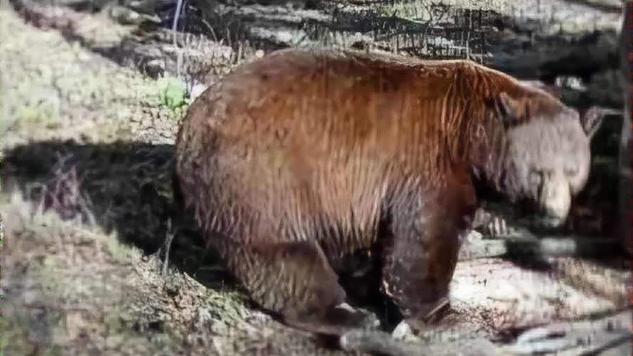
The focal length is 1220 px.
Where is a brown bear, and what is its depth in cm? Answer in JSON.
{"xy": [366, 172], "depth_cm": 419.6}
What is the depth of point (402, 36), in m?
4.358
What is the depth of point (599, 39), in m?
4.301
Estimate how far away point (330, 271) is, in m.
4.258
